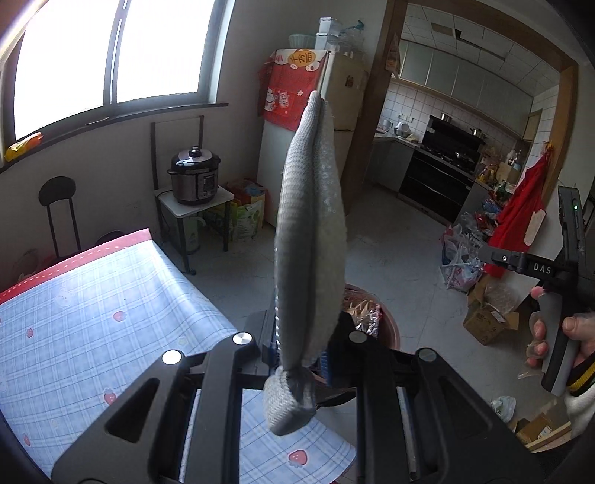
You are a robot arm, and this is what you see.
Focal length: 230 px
* **measured depth of the point at (482,235):** 187 cm
* **range to the point at (361,204):** 250 cm
* **real distance the point at (182,166) to the point at (482,235):** 272 cm
* **the point at (483,256) depth (from camera):** 19 cm
